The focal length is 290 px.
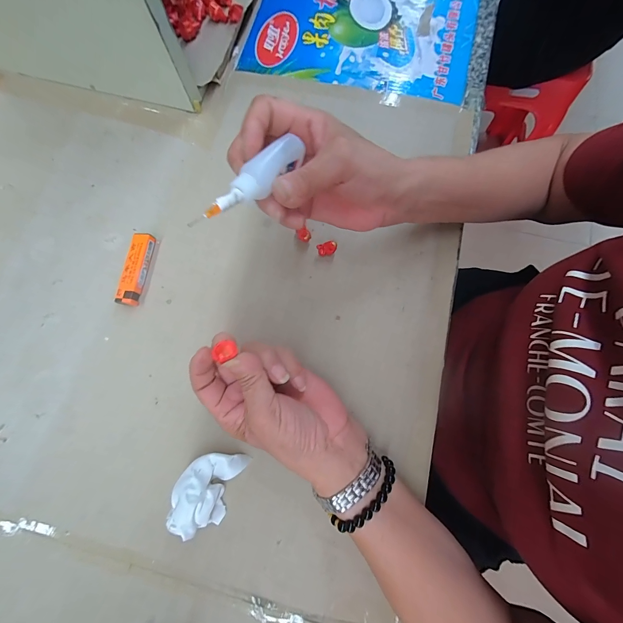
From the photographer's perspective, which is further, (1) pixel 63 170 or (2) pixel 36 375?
(1) pixel 63 170

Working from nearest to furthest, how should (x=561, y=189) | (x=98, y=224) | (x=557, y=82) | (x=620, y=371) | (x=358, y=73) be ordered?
(x=620, y=371)
(x=561, y=189)
(x=98, y=224)
(x=358, y=73)
(x=557, y=82)

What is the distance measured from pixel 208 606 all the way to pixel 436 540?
198 millimetres

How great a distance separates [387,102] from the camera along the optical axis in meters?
0.367

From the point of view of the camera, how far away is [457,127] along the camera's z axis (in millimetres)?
365

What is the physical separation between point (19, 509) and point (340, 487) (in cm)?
30.2

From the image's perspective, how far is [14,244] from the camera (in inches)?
13.25

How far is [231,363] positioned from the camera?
0.204m

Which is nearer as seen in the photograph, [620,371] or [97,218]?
[620,371]

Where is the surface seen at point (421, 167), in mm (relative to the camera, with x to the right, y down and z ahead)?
(87, -114, 231)

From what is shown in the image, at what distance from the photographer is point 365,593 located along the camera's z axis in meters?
0.253

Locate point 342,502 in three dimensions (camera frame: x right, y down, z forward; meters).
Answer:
(0.023, 0.143, 0.219)

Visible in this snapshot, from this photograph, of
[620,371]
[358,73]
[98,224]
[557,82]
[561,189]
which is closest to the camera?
[620,371]

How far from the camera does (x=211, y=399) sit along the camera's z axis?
0.226 metres

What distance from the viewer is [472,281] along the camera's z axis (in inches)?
17.41

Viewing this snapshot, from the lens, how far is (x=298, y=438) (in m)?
0.207

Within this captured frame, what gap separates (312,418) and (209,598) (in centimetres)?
18.9

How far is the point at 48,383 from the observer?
0.991 feet

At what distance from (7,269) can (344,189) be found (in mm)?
391

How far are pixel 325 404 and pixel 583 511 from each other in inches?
6.36

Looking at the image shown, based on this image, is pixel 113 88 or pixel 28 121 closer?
pixel 28 121

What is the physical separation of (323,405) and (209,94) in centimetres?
41.0

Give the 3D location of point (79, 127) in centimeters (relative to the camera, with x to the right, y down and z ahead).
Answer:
(-29.4, -23.3, 37.0)
